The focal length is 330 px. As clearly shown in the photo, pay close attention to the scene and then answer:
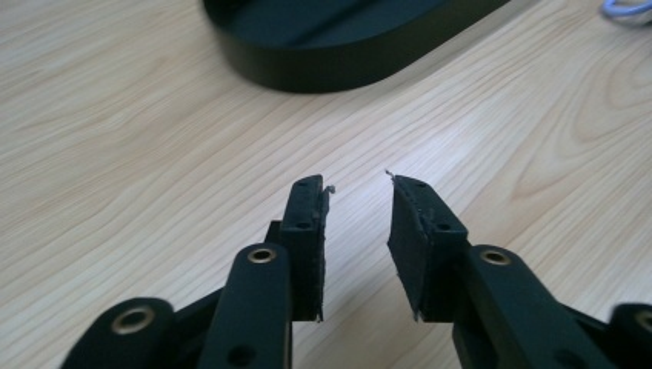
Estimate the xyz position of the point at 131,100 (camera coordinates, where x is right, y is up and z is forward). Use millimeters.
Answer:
(-124, 53, 211)

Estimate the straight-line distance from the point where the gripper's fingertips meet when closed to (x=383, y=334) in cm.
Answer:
4.9

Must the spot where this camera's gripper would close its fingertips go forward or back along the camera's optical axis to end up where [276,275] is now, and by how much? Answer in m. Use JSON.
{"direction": "back", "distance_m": 0.048}

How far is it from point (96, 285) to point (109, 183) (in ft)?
0.182

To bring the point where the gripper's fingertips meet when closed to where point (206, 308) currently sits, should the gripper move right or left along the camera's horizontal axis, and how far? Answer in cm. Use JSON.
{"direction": "left", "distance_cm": 3.4}

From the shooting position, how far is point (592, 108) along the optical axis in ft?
0.544

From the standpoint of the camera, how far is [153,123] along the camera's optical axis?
19.7cm

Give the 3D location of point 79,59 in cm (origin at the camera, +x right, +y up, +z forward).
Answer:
(-18.2, 9.3, 24.4)

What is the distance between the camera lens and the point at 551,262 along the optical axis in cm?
12.8

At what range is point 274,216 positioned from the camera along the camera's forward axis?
0.505 feet

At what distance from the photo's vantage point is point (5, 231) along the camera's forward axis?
0.165 meters

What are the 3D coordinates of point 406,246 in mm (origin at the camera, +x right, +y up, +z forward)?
(22, -17, 90)

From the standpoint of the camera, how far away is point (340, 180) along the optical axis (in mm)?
160

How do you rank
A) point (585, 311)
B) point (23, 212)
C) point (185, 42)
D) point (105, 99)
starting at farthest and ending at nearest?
point (185, 42) → point (105, 99) → point (23, 212) → point (585, 311)

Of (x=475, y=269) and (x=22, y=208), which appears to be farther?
(x=22, y=208)

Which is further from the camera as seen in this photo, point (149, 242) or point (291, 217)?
point (149, 242)

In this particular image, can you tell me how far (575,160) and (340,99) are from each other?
0.119m

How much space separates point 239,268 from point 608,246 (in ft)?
0.463

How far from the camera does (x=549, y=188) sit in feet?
0.476

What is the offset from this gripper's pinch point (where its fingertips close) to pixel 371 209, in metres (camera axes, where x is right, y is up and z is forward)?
(0.011, -0.004, 0.036)

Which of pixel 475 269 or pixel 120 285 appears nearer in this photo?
pixel 475 269

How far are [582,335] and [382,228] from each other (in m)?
0.095

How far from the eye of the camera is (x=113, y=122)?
7.91 inches

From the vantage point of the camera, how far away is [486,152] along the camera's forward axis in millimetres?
159

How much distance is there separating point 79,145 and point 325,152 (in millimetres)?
146

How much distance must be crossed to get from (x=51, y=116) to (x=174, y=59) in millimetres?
85

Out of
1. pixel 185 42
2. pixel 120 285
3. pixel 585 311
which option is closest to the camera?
pixel 585 311
